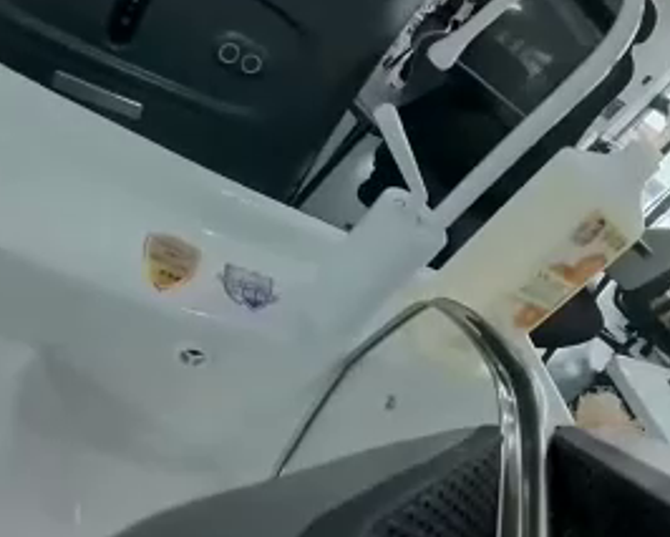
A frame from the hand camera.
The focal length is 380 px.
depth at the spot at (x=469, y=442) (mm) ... 92
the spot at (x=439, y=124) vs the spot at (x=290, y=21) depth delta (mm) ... 191
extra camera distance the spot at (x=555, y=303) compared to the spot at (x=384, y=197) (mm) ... 42
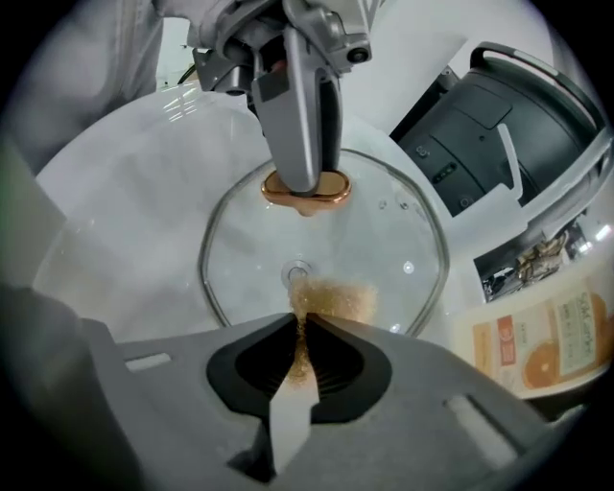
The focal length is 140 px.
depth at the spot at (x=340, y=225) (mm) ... 284
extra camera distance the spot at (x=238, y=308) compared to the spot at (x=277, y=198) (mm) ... 67
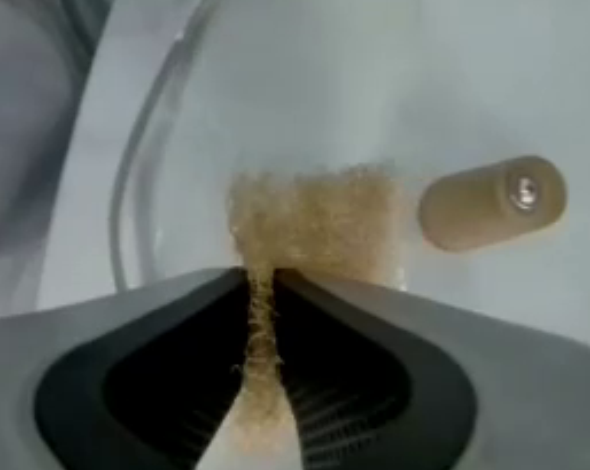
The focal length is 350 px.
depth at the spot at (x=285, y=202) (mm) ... 130
